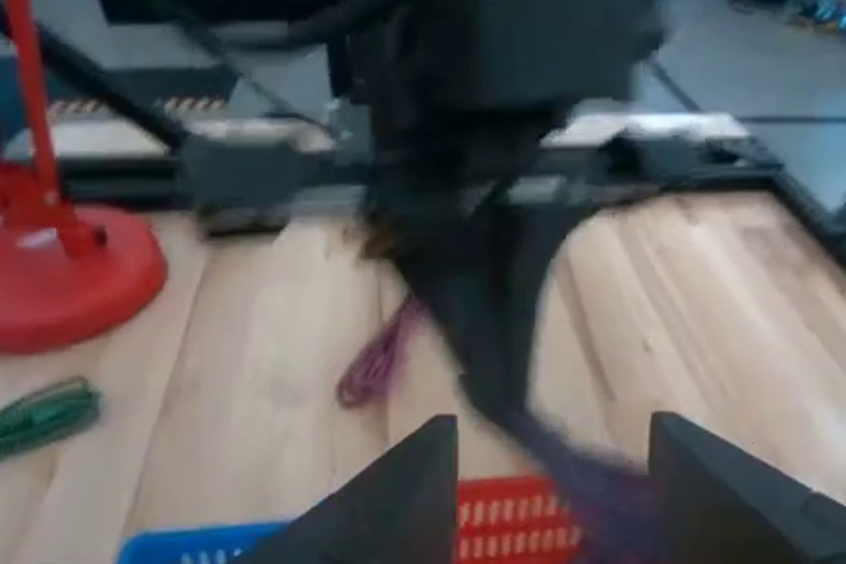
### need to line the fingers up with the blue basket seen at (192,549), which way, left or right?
left

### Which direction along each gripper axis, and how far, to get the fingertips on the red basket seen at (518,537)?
0.1 cm to the left / 14.9 cm down / 16.0 cm forward

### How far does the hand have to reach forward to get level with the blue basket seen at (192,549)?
12.0 cm

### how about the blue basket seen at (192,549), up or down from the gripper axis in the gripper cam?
down

